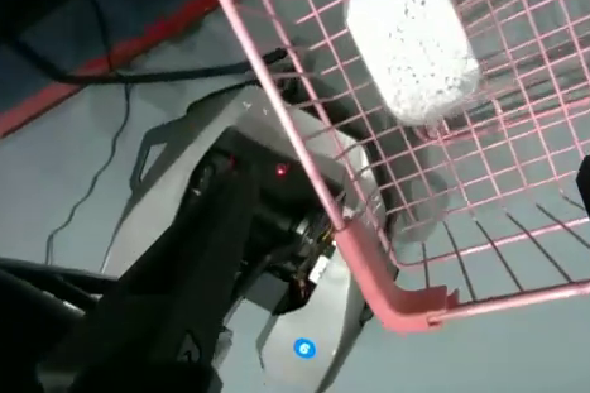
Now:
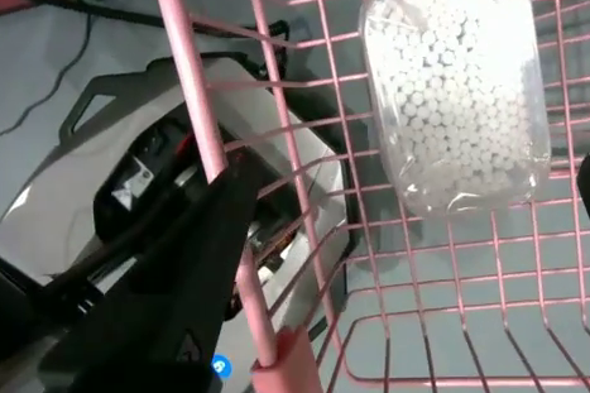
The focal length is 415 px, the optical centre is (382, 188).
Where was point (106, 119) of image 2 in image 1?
[164, 163]
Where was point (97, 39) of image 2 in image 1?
[139, 101]
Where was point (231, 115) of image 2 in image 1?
[266, 132]
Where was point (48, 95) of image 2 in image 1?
[109, 159]
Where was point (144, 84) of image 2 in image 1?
[187, 125]
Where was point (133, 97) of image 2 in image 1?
[181, 139]
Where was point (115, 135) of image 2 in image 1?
[175, 174]
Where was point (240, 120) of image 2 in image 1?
[272, 134]
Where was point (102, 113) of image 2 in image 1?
[160, 159]
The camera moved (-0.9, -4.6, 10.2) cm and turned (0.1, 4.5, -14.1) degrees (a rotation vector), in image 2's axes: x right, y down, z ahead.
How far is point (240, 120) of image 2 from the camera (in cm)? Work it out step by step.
Same point in image 1: (272, 134)
Lens distortion: small
Corrected for the turn = (272, 134) rotated by (-0.1, -4.5, 14.1) degrees = (254, 104)
Parallax in y = 104 - 120 = -16 px
Pixels from centre = 104 - 188 = -84 px
Depth = (focal length × move down - pixels from centre × move ahead) / parallax = (415 × (-4.6) - (-84) × 10.2) / (-16) = (-1909 - (-856.8)) / (-16) = -1052.2 / (-16) = 65.8 cm
